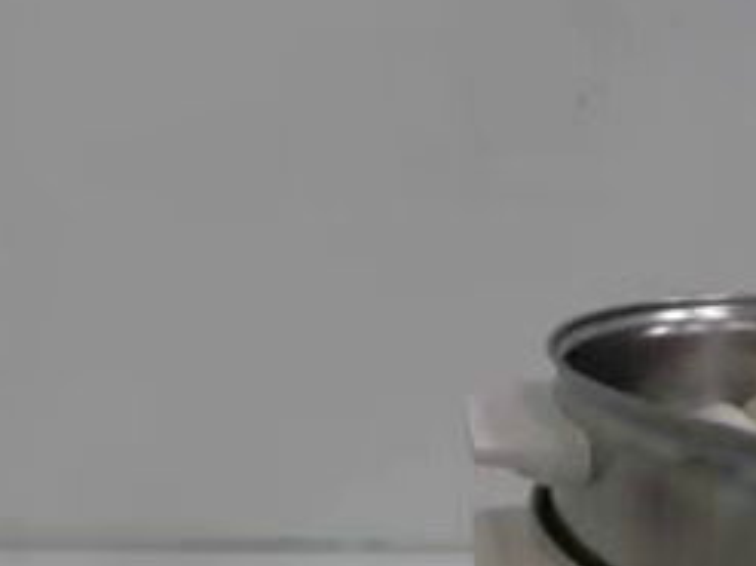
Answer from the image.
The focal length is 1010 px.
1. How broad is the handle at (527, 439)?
Around 1.7in, I'd say.
